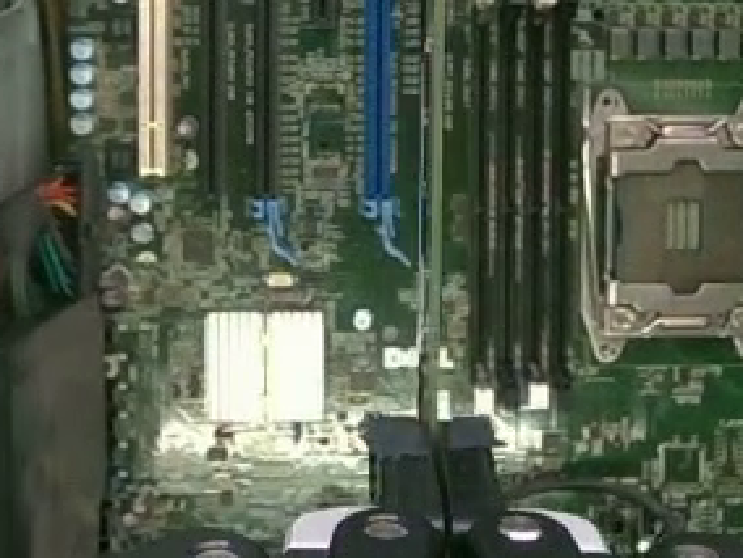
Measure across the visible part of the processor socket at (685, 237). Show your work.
Real size ≈ 8.3 cm
Edge pixels: (685, 116), (685, 336)
Apparent size = 336 - 116 = 220 px
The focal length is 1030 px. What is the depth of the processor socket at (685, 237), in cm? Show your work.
Depth = focal length * real size / apparent size = 1030 * 8.3 / 220 = 38.9 cm
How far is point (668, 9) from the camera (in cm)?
39.0
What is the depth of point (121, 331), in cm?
38.7
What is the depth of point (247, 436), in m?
0.389
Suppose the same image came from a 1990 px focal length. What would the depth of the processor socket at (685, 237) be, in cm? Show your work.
Depth = focal length * real size / apparent size = 1990 * 8.3 / 220 = 75.1 cm
